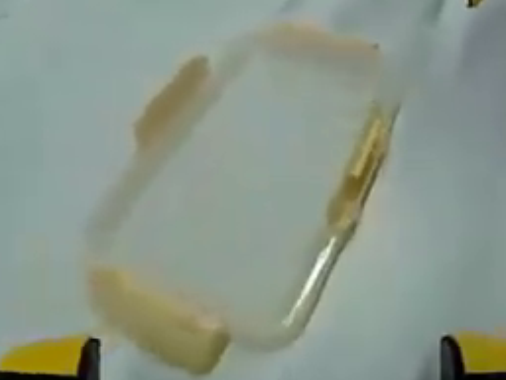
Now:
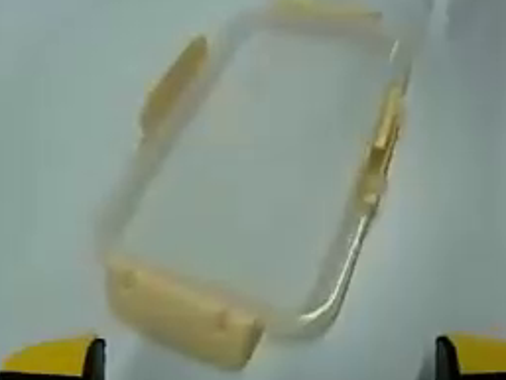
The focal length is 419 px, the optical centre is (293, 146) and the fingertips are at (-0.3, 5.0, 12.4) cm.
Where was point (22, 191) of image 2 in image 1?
[21, 192]
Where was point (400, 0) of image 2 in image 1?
[400, 33]
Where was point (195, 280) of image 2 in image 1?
[174, 287]
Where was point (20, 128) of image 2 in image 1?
[25, 130]
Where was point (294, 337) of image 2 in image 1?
[262, 346]
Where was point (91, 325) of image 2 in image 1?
[82, 326]
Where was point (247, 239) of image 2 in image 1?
[225, 251]
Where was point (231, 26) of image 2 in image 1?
[233, 47]
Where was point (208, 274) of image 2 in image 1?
[186, 283]
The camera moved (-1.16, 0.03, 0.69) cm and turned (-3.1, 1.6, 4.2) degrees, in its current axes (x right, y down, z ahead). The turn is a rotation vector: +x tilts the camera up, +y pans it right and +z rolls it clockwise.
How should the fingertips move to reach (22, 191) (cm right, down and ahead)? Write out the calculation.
In image 1: (21, 192)
Lens distortion: too large to triangulate
Depth ≈ 19.6 cm
Right of the camera ≈ -15.0 cm
Down from the camera ≈ 2.5 cm
From the fingertips = (right, down, depth) - fingertips = (-15.0, 2.5, 19.6) - (-0.3, 5.0, 12.4) = (-14.7, -2.5, 7.2) cm
Would closing now pinch that exact spot? no
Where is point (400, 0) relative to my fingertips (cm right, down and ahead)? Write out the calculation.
In image 1: (400, 33)
Lens distortion: too large to triangulate
Depth ≈ 26.4 cm
Right of the camera ≈ 7.3 cm
Down from the camera ≈ -9.8 cm
From the fingertips = (right, down, depth) - fingertips = (7.3, -9.8, 26.4) - (-0.3, 5.0, 12.4) = (7.6, -14.8, 14.0) cm
Would closing now pinch that exact spot? no
